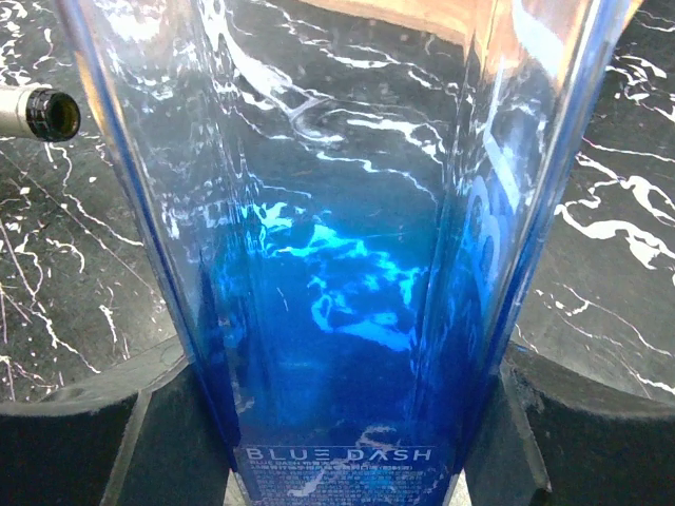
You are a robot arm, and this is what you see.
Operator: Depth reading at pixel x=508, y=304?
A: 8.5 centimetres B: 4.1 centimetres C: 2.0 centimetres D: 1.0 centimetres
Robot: A
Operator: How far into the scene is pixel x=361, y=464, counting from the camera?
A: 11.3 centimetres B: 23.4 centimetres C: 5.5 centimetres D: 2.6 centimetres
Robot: A
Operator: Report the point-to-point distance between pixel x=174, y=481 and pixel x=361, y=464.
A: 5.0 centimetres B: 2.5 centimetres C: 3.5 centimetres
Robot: A
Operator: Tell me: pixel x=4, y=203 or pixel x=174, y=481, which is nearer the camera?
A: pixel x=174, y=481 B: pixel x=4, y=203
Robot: A
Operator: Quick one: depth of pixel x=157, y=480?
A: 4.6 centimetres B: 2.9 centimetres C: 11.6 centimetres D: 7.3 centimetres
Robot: D
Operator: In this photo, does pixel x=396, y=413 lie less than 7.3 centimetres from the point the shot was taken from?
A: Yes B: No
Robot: B
